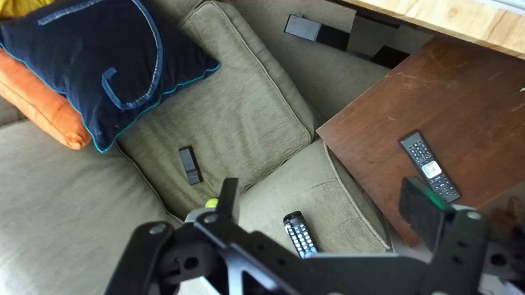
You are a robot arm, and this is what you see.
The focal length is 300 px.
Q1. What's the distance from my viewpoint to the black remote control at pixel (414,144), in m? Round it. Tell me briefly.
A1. The depth of the black remote control at pixel (414,144) is 0.73 m.

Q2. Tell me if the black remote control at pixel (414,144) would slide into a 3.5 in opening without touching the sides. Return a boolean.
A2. True

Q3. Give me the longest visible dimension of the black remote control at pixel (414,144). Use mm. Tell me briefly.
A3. The estimate for the length of the black remote control at pixel (414,144) is 194 mm.

